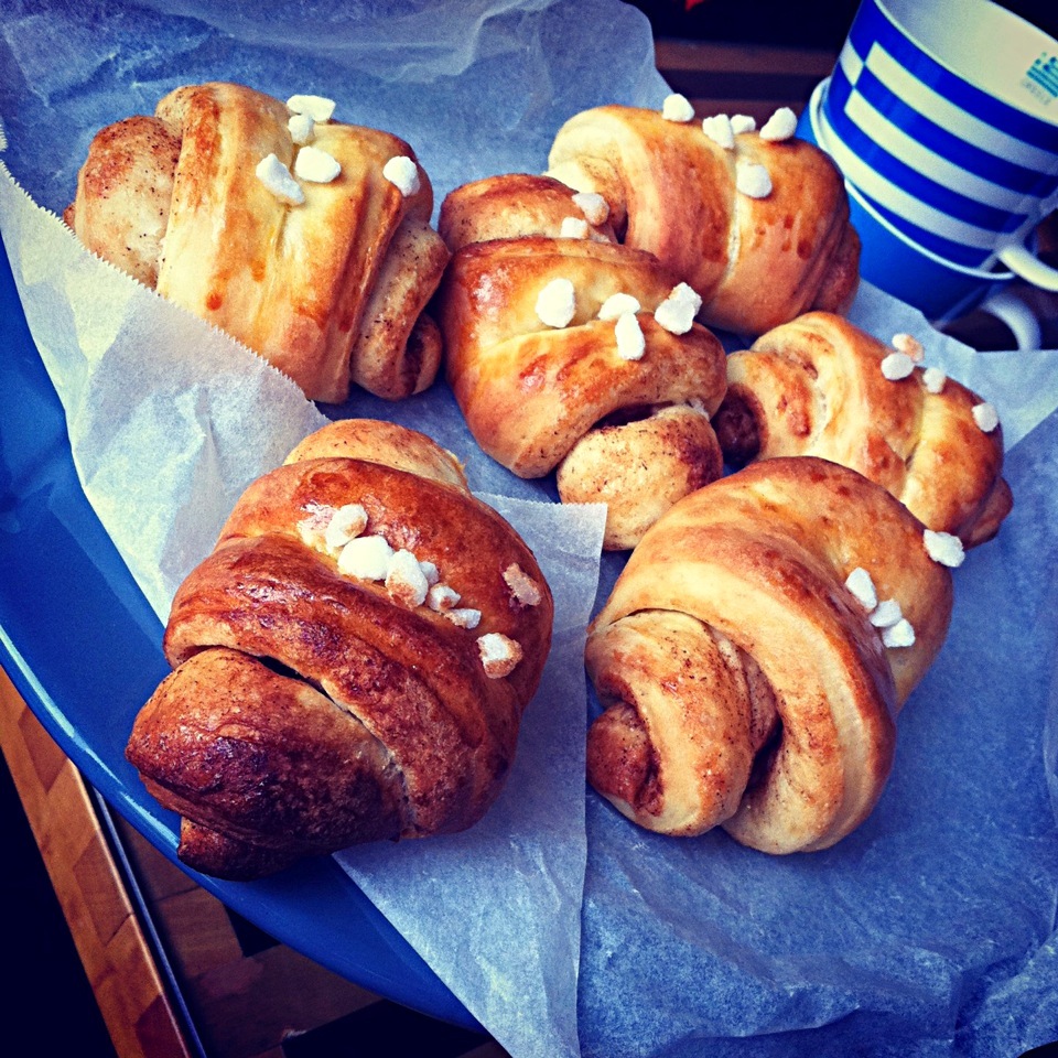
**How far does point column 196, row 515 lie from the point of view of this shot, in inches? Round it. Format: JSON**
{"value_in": 14}

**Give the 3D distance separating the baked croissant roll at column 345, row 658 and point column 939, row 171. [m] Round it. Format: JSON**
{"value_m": 0.23}

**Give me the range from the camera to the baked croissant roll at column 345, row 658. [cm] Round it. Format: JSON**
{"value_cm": 32}

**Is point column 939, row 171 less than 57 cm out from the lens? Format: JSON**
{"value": true}

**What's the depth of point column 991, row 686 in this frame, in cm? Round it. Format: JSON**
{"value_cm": 42}

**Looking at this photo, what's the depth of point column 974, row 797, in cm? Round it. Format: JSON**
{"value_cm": 39}

